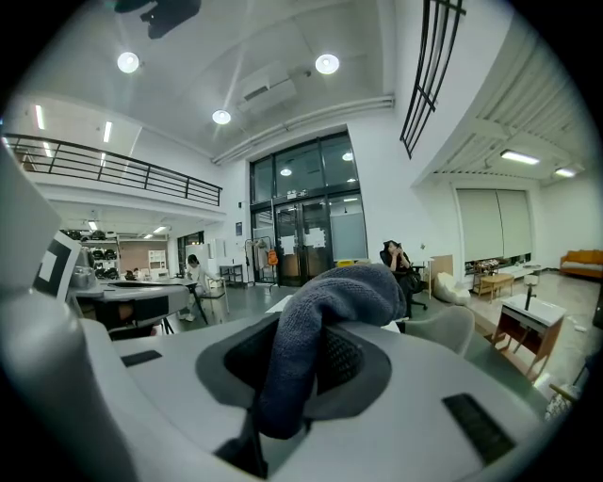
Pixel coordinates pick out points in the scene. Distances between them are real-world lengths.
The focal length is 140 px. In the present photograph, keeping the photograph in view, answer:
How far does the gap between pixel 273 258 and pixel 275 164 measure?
10.279 ft

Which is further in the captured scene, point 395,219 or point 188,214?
point 188,214

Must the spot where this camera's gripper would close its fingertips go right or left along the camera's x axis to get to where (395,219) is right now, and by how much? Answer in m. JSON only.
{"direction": "right", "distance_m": 2.202}

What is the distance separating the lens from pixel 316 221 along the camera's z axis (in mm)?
3814

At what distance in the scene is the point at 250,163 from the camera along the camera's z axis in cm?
465.9

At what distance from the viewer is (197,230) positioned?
17.556ft

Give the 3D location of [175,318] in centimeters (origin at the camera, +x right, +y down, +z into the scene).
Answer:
(-220.9, 136.4, 193.3)

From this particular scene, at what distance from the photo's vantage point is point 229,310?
254.0 centimetres

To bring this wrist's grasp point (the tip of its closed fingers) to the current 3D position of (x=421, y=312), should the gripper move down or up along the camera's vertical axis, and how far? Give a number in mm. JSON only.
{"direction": "down", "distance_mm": 1013}

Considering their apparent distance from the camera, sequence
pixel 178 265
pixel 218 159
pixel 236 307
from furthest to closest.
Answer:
1. pixel 178 265
2. pixel 218 159
3. pixel 236 307

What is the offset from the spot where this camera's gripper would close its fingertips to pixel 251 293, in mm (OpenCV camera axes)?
(-1248, 1293, 3546)

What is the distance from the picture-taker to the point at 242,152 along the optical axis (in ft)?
13.539

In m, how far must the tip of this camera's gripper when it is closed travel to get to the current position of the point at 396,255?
2.418

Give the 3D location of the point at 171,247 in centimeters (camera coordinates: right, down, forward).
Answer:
(-632.2, 17.1, 581.5)

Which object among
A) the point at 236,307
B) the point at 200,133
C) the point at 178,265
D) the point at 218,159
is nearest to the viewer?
the point at 236,307

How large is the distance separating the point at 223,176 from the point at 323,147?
3.745 metres

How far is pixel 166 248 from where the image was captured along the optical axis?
5653 mm

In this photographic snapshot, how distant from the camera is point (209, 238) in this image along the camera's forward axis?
16.688 ft

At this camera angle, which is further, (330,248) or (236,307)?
(330,248)

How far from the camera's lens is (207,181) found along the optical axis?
13.966 feet

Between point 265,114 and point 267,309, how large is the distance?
553.3 centimetres

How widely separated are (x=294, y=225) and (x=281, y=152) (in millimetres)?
2601

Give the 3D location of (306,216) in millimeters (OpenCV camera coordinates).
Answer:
(257, -745, 3919)

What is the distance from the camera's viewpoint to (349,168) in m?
3.495

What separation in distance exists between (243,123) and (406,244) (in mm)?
5906

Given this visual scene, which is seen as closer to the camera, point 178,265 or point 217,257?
point 217,257

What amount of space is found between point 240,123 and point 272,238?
4.008m
